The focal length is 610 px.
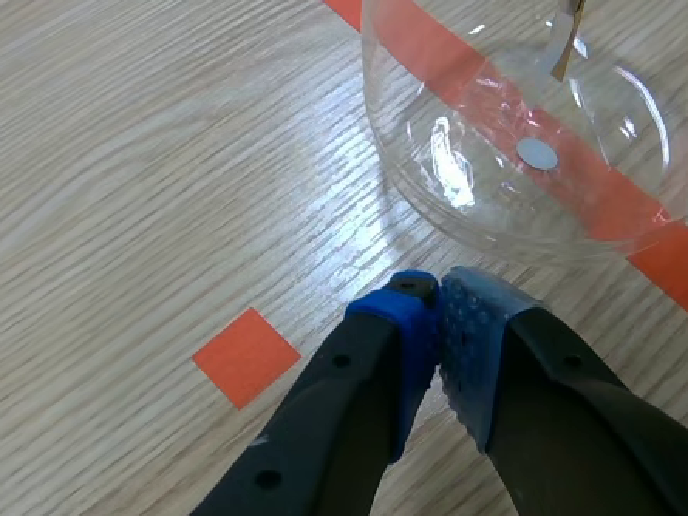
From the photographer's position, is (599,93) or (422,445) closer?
(422,445)

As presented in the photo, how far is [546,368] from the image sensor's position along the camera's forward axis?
0.11 metres

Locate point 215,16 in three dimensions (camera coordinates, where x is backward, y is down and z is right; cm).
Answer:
(-20.7, -8.1, -4.2)

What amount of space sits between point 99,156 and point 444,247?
0.11 meters

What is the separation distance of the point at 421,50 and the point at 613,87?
5.9cm

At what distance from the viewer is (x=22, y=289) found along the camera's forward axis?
6.66 inches

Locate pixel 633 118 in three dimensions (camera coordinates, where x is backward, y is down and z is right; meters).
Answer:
(-0.170, -0.041, 0.084)

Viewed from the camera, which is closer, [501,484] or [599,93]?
[501,484]

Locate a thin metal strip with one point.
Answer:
[568,42]

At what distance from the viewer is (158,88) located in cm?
19.5

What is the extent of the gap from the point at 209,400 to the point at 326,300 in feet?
0.12

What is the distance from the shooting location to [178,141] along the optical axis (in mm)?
185

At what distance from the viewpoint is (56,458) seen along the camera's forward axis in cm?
14.8

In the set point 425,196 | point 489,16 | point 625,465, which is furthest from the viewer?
point 489,16

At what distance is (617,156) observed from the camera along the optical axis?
16.5 centimetres

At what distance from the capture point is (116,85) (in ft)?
0.65

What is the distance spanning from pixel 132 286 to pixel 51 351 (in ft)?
0.08

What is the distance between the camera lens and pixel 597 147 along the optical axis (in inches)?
6.59
